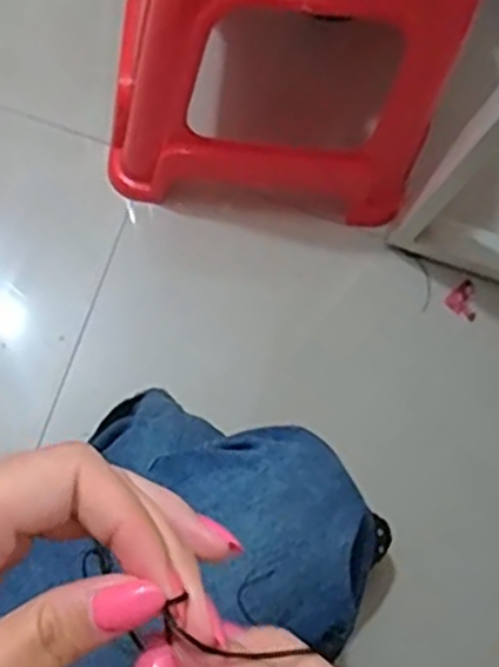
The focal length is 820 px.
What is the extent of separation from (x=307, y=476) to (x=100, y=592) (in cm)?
24.2

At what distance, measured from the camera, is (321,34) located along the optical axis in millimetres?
1158

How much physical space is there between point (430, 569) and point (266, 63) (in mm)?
713

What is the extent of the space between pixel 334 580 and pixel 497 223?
2.559 feet

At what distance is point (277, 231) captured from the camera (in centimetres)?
116.1

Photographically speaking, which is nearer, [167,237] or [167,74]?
[167,74]

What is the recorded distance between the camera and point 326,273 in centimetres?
116.4

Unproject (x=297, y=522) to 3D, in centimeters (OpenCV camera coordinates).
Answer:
(2.3, 9.6, 41.5)

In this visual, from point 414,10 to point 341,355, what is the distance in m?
0.465

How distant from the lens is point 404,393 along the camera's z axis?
3.678 feet

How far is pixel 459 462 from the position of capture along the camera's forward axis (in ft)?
3.516

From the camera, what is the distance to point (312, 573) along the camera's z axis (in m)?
0.417

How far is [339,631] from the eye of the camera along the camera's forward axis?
43.9 cm

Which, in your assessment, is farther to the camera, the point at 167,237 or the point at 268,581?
the point at 167,237

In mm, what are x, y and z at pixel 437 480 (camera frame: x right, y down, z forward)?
(233, 189, 1075)

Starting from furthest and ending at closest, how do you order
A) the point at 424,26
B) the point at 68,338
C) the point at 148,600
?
the point at 68,338
the point at 424,26
the point at 148,600

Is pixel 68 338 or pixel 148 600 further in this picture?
pixel 68 338

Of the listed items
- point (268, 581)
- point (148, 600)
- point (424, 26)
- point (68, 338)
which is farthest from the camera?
point (68, 338)

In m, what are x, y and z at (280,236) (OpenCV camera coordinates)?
(0.038, -0.131, 1.161)

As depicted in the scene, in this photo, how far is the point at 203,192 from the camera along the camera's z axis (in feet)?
3.562

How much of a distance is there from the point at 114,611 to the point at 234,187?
91.4 cm

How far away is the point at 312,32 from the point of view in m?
1.161

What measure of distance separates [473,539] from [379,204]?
0.437 meters
